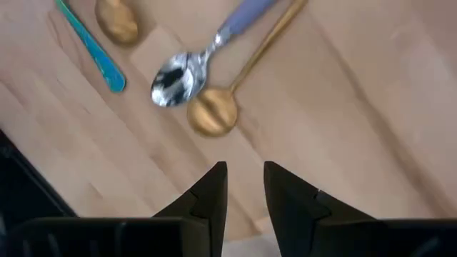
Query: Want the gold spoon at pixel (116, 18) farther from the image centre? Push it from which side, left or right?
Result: right
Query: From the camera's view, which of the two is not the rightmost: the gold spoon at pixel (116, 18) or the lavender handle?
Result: the gold spoon
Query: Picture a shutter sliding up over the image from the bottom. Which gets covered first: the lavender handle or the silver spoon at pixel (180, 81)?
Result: the silver spoon
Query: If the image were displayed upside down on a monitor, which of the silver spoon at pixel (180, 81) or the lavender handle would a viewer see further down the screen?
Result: the lavender handle
